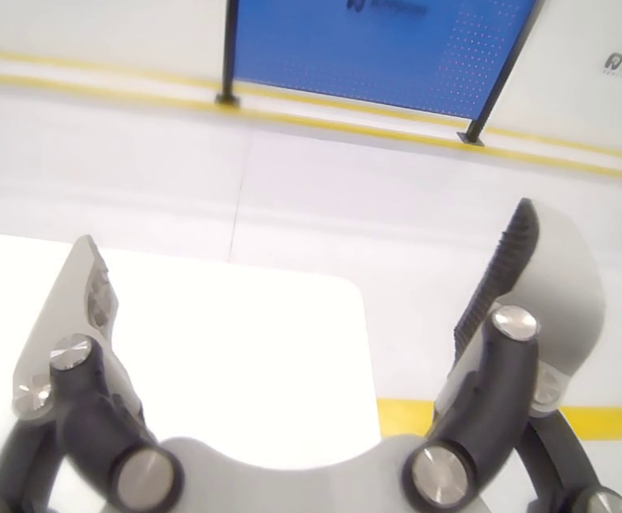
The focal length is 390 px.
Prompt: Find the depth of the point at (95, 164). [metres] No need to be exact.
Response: 1.5 meters

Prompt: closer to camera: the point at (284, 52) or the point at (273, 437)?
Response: the point at (273, 437)

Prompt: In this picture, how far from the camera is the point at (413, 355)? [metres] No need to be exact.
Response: 1.2 meters

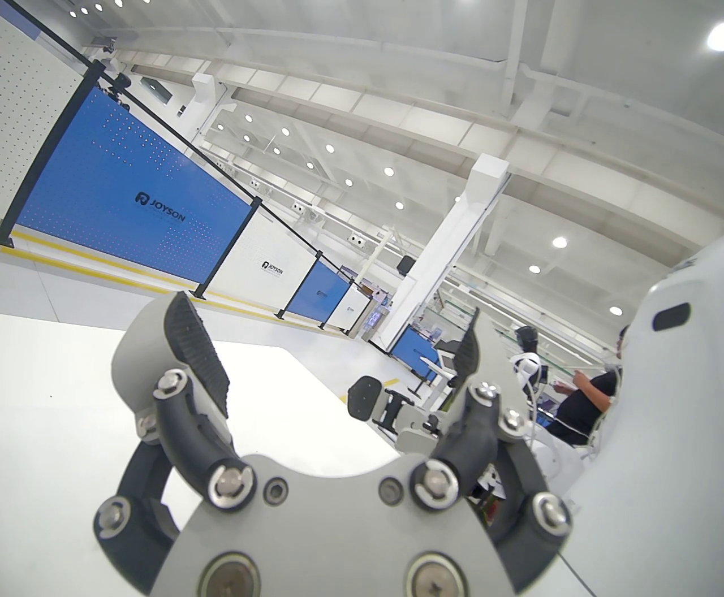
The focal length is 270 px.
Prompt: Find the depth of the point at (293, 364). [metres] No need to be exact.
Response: 0.9 meters

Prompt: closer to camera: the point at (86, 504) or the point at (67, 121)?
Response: the point at (86, 504)

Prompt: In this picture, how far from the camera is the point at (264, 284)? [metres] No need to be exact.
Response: 3.4 meters

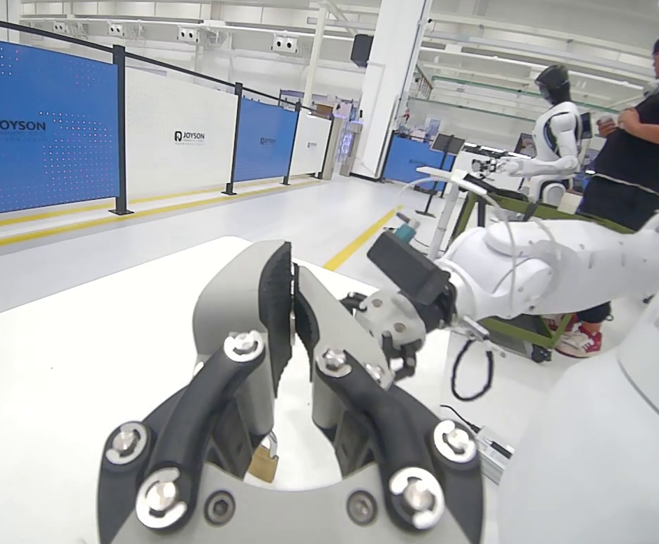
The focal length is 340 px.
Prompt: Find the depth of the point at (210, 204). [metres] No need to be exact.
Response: 3.1 meters

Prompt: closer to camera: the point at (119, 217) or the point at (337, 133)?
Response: the point at (119, 217)

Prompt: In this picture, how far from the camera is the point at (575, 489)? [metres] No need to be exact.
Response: 0.2 meters

